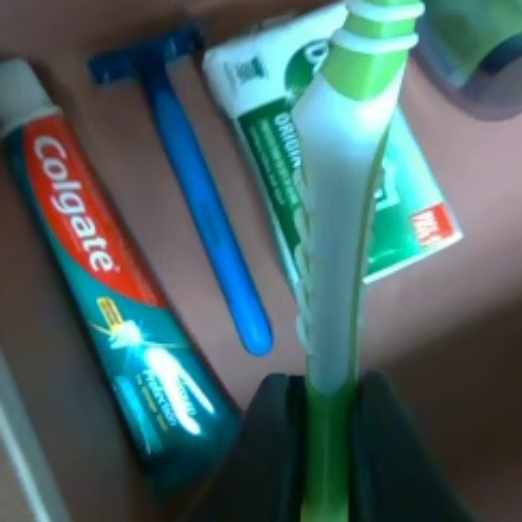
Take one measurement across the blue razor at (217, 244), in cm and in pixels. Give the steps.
Physical span ≈ 11.3 cm
Endpoints: (142, 43), (259, 355)
Apparent span = √((259 - 142)² + (355 - 43)²) = 333 px
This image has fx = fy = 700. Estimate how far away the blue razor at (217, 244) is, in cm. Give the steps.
Depth = focal length × physical span / apparent span = 700 × 11.3 / 333 = 23.8 cm
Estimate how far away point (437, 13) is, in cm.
21.3
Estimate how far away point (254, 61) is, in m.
0.219
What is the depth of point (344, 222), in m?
0.079
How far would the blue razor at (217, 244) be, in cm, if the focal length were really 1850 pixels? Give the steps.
Depth = focal length × physical span / apparent span = 1850 × 11.3 / 333 = 62.8 cm
